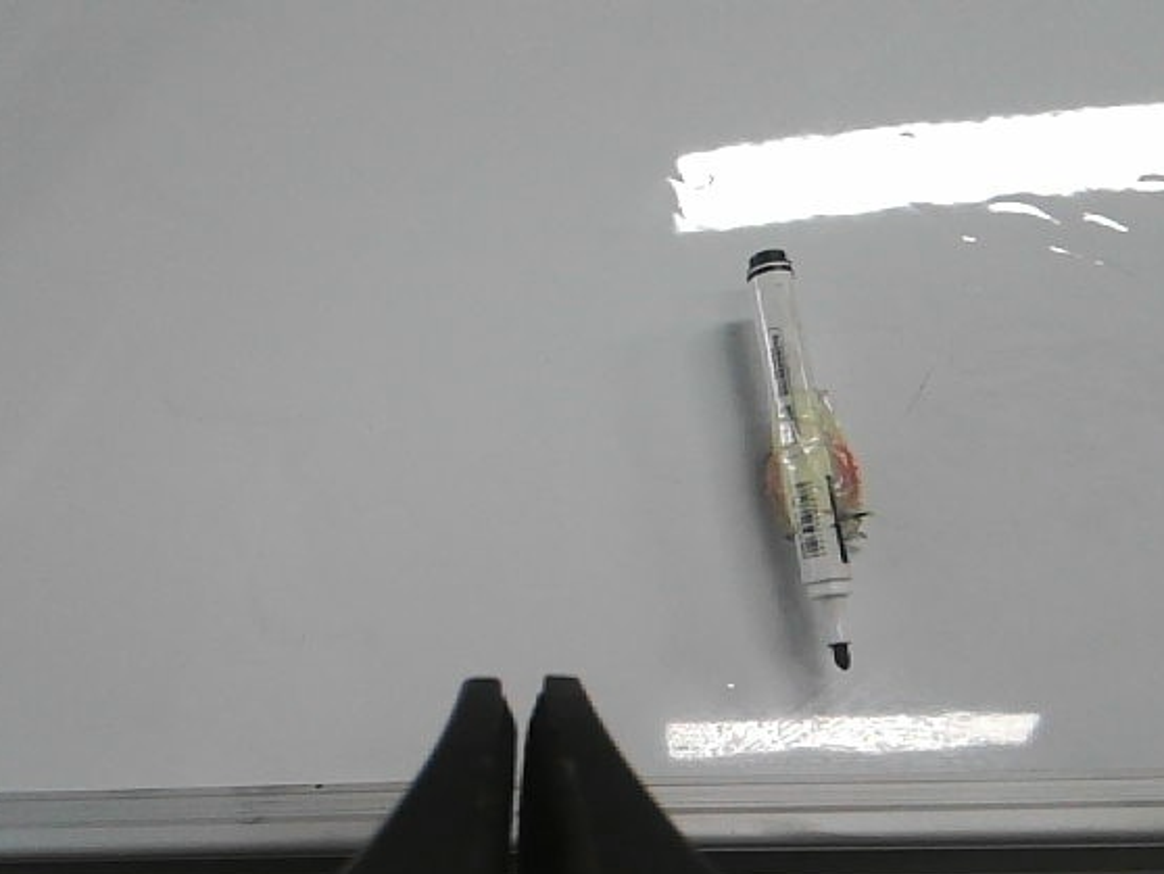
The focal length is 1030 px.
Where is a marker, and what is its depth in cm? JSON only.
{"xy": [814, 480], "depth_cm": 31.9}
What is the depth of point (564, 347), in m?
0.367
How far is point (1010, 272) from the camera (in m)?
0.365
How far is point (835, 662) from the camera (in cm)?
31.2
